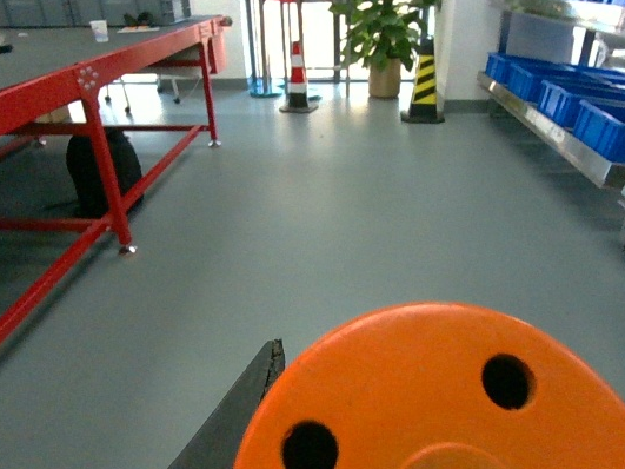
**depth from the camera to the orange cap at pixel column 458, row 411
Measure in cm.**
around 7.0 cm

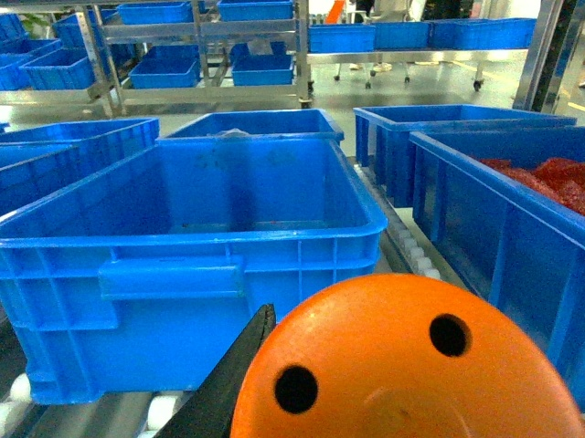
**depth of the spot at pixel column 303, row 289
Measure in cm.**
around 28.4 cm

